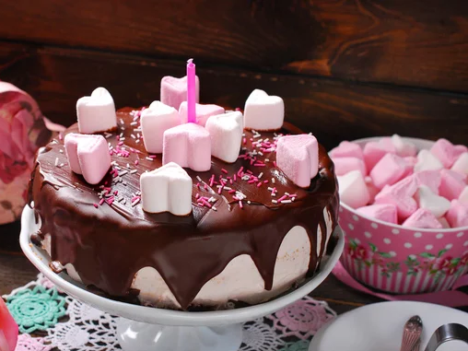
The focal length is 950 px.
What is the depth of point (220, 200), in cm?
64.7
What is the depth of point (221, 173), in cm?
67.9
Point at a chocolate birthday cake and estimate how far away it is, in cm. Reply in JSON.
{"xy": [189, 242], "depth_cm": 62.3}
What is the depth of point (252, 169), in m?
0.685
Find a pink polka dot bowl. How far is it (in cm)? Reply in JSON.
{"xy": [402, 250], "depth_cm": 76.4}
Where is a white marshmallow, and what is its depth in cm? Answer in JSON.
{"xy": [167, 190], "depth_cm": 62.7}
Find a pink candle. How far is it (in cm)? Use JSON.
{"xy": [191, 91], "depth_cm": 69.6}
